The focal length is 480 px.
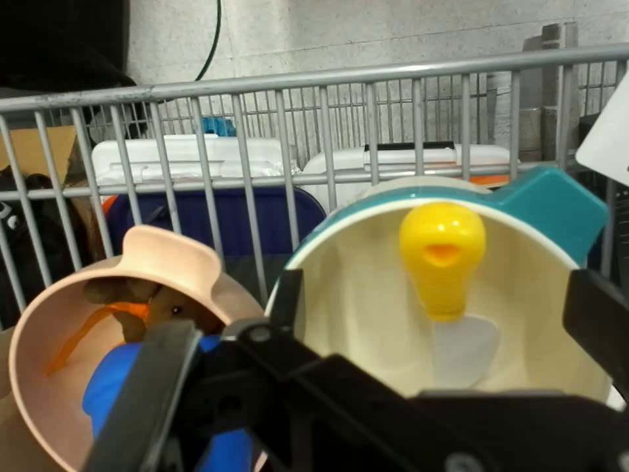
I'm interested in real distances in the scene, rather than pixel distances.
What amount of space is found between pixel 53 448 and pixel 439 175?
0.49 metres

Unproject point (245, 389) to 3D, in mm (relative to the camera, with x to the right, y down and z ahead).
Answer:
(-16, 36, 115)

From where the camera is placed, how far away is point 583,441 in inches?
3.17

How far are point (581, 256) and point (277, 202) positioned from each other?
0.48 metres

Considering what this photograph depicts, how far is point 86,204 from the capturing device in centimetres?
66.2

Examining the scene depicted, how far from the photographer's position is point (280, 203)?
607 millimetres

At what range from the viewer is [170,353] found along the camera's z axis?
0.11 metres

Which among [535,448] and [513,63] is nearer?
[535,448]

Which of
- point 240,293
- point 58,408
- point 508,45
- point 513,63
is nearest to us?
point 513,63

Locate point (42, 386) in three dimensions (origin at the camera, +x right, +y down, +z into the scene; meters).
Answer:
(-0.125, 0.069, 0.232)

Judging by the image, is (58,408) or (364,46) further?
(364,46)

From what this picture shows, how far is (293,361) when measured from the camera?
0.336 ft

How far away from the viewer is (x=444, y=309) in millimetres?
180

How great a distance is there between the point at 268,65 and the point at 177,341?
0.86m

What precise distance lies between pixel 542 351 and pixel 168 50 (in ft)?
3.01

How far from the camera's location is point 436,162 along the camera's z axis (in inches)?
23.64

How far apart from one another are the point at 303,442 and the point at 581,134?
71.1cm

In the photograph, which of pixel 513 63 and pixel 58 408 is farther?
pixel 58 408

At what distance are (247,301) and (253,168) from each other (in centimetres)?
44.8

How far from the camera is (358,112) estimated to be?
0.82 meters

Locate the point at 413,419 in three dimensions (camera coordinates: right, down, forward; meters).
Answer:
(0.016, 0.030, 0.078)

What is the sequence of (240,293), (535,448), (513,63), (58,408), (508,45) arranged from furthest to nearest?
(508,45) → (58,408) → (240,293) → (513,63) → (535,448)

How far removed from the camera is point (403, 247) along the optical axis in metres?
0.16
